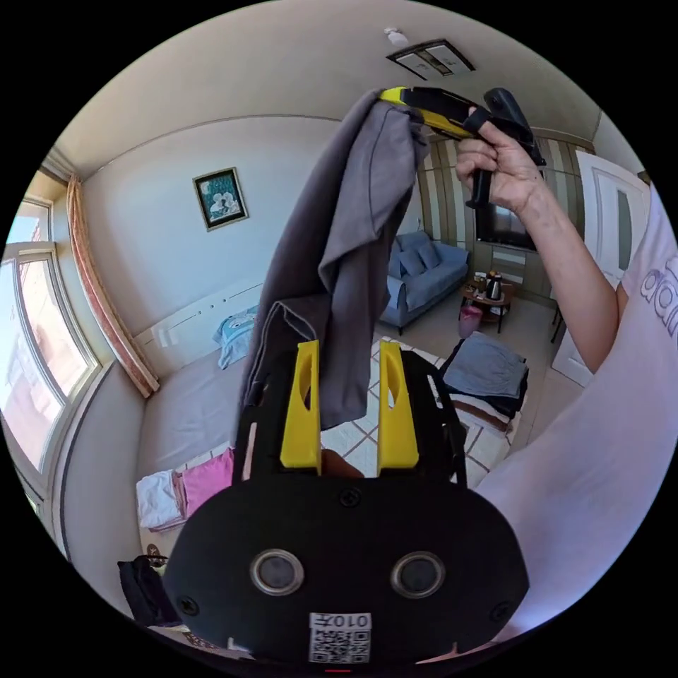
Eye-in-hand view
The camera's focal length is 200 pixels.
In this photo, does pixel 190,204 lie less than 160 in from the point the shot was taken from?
yes
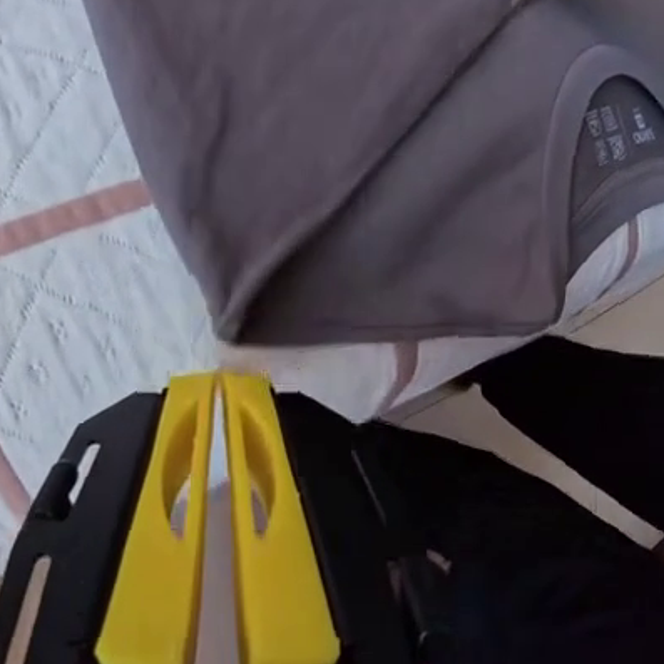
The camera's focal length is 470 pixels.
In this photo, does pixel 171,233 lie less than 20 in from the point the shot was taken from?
yes
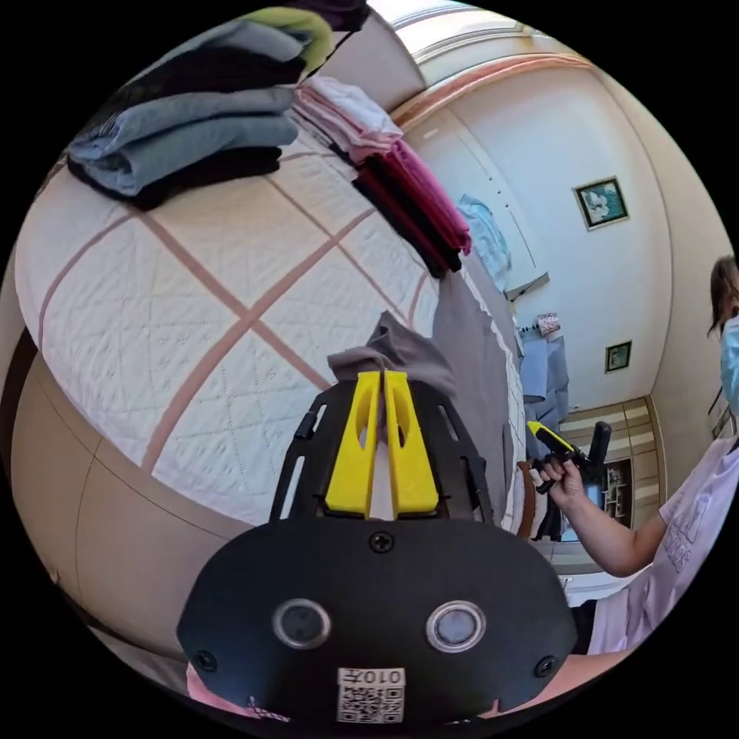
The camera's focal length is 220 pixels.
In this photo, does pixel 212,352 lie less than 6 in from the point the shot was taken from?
no
